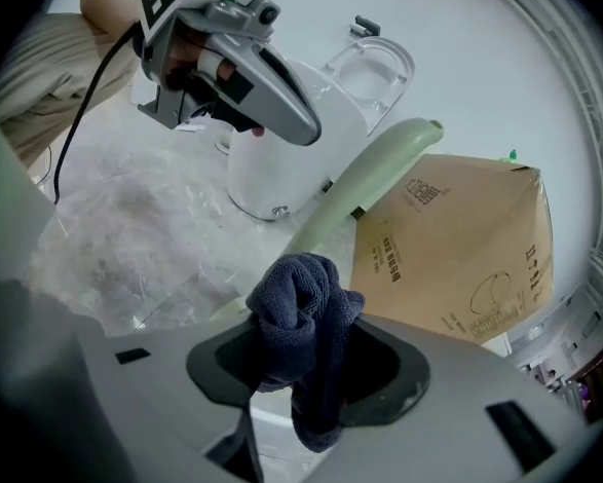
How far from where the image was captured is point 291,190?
44.4 centimetres

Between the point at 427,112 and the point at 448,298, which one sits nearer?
the point at 448,298

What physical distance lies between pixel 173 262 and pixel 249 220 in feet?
0.85

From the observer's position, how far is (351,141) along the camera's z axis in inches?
14.20

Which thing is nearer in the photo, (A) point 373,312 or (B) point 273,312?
(B) point 273,312

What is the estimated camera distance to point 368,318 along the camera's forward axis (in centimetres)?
9.0

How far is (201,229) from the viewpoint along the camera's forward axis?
0.37m

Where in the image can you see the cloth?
(303, 309)

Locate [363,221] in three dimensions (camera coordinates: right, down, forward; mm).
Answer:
(396, -128, 947)

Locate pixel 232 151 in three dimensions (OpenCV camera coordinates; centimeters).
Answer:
(-20.1, -25.6, 38.9)

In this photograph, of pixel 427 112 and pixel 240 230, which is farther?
pixel 427 112

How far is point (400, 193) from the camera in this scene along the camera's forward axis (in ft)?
2.25

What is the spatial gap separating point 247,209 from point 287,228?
16.3 cm

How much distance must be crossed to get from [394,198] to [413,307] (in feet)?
1.87

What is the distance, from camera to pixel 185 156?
19.05 inches

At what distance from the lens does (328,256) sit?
0.61 m

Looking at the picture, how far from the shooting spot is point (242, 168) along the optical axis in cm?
39.5

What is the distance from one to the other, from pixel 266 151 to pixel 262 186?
0.337ft
